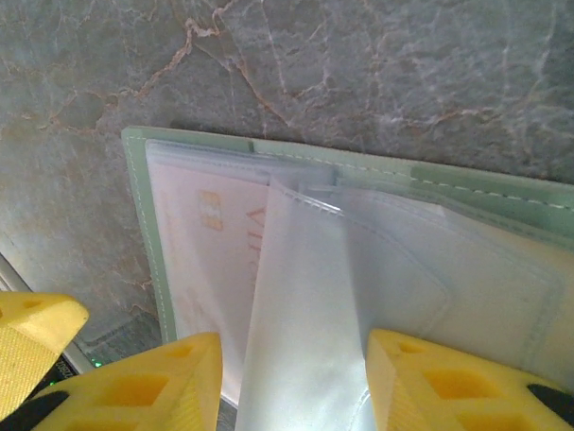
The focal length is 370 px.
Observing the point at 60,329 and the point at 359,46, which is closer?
the point at 359,46

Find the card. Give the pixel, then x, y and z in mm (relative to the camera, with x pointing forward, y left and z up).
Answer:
(198, 240), at (116, 28, -8)

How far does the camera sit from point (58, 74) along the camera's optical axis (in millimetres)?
171

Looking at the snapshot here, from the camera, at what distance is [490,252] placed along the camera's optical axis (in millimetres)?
68

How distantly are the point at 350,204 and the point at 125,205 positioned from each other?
0.397 feet

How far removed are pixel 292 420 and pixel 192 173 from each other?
79 mm

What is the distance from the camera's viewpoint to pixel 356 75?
78 millimetres

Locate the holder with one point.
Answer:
[141,201]

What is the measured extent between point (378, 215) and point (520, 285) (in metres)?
0.029

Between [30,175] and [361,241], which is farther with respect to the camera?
[30,175]

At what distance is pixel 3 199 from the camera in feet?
1.011

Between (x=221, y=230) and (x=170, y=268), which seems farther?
(x=170, y=268)

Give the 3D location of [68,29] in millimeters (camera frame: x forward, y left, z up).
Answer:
(153, 91, 78)

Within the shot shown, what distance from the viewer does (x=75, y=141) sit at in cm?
18.1

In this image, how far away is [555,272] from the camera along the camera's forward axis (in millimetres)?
63

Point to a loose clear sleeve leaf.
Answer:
(306, 297)

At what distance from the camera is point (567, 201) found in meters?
0.061

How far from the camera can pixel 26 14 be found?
17.5 cm

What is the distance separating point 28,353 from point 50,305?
0.020 metres

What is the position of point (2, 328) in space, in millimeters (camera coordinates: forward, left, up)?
(128, 98, -39)
